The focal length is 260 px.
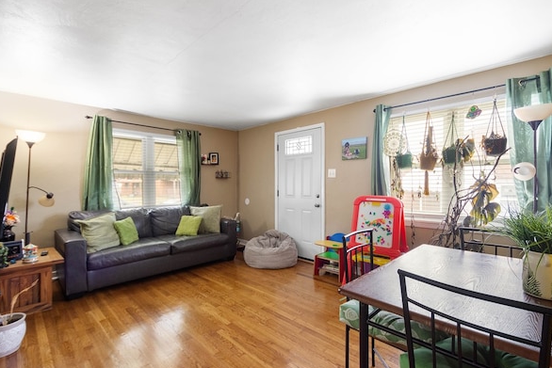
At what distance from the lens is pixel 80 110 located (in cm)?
352

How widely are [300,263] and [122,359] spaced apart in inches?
104

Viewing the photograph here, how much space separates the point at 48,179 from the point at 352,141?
3964 millimetres

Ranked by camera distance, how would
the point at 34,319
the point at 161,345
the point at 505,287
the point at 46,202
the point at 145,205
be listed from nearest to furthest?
the point at 505,287
the point at 161,345
the point at 34,319
the point at 46,202
the point at 145,205

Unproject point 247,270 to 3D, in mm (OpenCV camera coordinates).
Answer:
(-404, 1215, 3675)

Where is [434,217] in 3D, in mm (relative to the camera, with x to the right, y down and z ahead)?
(1750, 372, 2895)

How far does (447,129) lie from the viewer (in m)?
2.82

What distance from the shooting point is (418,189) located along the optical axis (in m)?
3.01

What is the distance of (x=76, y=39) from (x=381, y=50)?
236 centimetres

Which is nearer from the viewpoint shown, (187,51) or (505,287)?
(505,287)

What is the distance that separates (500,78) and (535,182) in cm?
102

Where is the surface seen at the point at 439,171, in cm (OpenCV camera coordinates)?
(180, -14, 288)

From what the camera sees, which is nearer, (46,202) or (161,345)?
(161,345)

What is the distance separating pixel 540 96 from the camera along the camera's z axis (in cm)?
224

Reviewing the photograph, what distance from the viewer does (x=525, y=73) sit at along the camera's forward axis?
2341mm

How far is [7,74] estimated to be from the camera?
2.53 m

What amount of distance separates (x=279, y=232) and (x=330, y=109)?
2.09 meters

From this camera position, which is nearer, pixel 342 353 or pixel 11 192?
pixel 342 353

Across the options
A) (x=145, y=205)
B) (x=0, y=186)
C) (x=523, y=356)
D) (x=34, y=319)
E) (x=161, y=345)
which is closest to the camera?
(x=523, y=356)

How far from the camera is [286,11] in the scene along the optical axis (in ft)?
5.41

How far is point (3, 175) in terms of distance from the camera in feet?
5.51

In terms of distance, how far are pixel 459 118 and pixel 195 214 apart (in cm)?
368

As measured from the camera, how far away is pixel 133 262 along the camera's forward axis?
311cm
